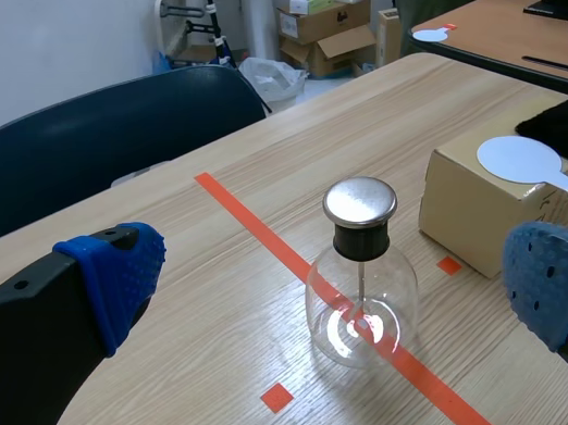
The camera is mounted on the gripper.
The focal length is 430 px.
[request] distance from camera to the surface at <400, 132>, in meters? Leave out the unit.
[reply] 0.612
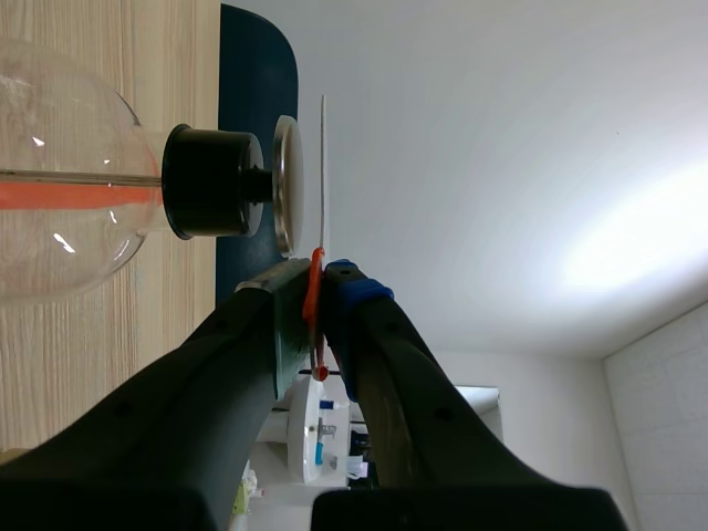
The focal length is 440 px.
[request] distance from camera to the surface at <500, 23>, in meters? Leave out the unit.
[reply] 0.896
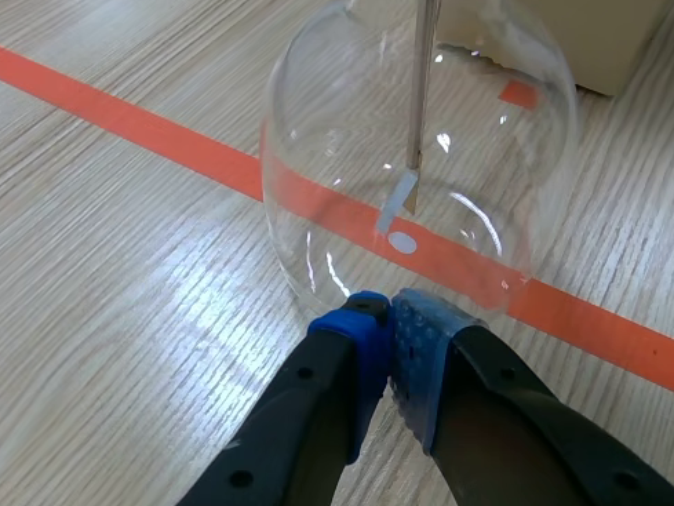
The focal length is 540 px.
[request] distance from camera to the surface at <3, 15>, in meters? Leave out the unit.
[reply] 0.316
